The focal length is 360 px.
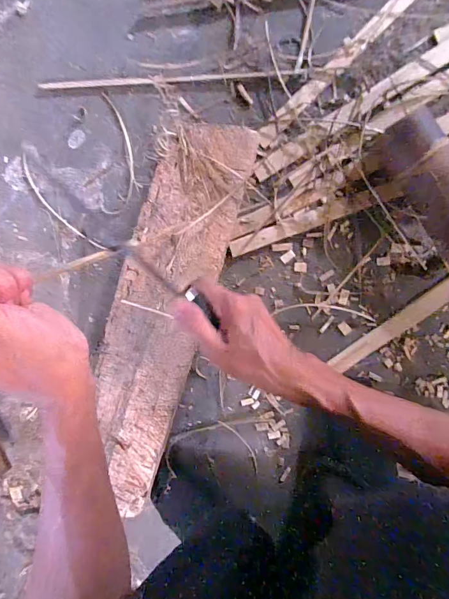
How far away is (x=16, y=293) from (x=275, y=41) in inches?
18.35

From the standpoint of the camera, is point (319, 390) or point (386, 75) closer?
point (319, 390)

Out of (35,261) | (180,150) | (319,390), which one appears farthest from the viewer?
(35,261)

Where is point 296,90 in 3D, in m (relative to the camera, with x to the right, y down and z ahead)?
(0.097, -0.279, 0.486)

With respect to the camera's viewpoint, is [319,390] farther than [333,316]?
No

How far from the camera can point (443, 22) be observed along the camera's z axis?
1.584 ft

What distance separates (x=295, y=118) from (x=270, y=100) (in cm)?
4.3

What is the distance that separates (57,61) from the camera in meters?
0.515

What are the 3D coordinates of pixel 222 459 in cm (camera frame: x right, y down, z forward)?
(-0.2, 23.1, 52.2)

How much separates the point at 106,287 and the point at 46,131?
238mm

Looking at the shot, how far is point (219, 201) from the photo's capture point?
1.501ft

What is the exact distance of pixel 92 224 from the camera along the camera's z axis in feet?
1.714

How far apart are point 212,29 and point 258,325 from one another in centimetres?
43.1

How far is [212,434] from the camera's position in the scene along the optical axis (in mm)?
523

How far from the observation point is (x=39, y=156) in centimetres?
52.3

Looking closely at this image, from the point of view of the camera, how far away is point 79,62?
51.0cm

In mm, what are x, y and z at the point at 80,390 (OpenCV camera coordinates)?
(-103, 64, 258)

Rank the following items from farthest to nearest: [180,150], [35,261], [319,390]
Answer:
[35,261] > [180,150] > [319,390]

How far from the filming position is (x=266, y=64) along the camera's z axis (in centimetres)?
48.8

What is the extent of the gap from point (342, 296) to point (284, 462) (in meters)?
0.245

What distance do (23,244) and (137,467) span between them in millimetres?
356

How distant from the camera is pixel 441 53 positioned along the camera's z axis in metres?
0.480
